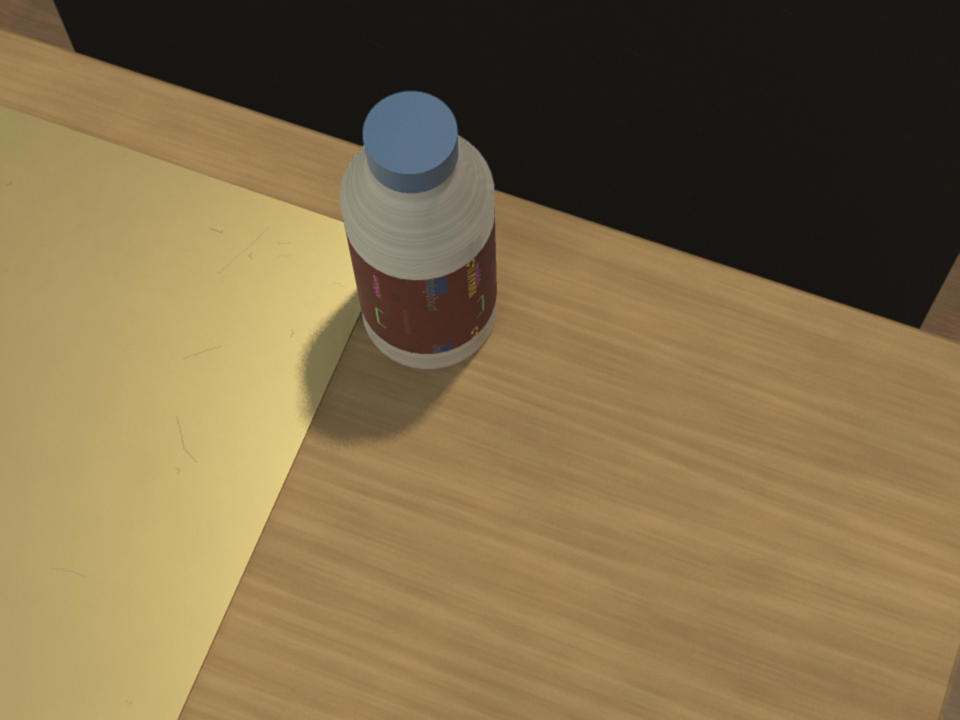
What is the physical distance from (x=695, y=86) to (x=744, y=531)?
666mm

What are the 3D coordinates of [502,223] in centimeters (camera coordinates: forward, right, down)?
(70.1, 0.9, -5.4)

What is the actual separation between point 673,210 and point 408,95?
35.15 inches

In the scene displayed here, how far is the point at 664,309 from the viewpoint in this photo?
0.686m

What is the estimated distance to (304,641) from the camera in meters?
0.639

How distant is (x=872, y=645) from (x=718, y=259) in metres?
0.876

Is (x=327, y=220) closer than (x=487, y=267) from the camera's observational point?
No

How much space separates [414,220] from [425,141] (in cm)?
3.0

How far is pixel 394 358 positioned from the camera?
2.216 ft

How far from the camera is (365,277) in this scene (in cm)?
62.0

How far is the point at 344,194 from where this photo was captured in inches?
23.44

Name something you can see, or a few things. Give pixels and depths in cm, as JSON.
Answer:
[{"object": "bottle", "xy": [421, 233], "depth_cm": 58.1}]

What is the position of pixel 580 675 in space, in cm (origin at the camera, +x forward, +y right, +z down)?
(63.2, 3.6, 11.2)

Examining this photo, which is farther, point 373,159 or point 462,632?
point 462,632

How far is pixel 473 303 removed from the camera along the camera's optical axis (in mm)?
637

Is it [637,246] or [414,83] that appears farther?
[414,83]

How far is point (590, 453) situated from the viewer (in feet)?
2.178

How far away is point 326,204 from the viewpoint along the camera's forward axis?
706 millimetres
